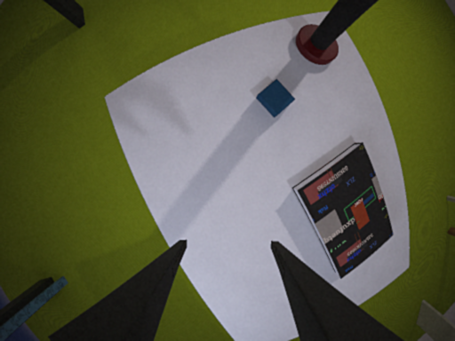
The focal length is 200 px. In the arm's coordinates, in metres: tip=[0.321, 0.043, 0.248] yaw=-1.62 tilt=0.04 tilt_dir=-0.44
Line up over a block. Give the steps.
Block: pixel (275, 97)
Spot straight below the gripper: (228, 193)
Offset right in the image ≈ 0.076 m
Offset up in the image ≈ 0.164 m
Image right, in the arm's axes = (cos(yaw), sin(yaw)) = (cos(-1.62), sin(-1.62)) = (-0.049, -0.999)
Image up, in the arm's axes = (-sin(yaw), cos(yaw)) = (0.999, -0.049)
Move = offset right · image right + offset up · image up = 0.076 · (-0.049, -0.999) + 0.164 · (0.999, -0.049) = (0.160, -0.084) m
Goal = tip + move = (0.321, 0.043) + (0.160, -0.084) = (0.481, -0.041) m
Length of the move = √(0.160² + (-0.084)²) = 0.181 m
Lined up before the move (within 0.02 m)? 0.181 ≥ 0.02, so no
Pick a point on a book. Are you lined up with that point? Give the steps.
Book: pixel (347, 208)
Spot straight below the gripper: (228, 193)
Offset right in the image ≈ 0.223 m
Offset up in the image ≈ -0.026 m
Image right, in the arm's axes = (cos(yaw), sin(yaw)) = (cos(-1.62), sin(-1.62)) = (-0.049, -0.999)
Image up, in the arm's axes = (-sin(yaw), cos(yaw)) = (0.999, -0.049)
Move = offset right · image right + offset up · image up = 0.223 · (-0.049, -0.999) + (-0.026) · (0.999, -0.049) = (-0.037, -0.222) m
Goal = tip + move = (0.321, 0.043) + (-0.037, -0.222) = (0.284, -0.179) m
Length of the move = √((-0.037)² + (-0.222)²) = 0.225 m
Lined up (within 0.02 m)? 0.225 ≥ 0.02, so no
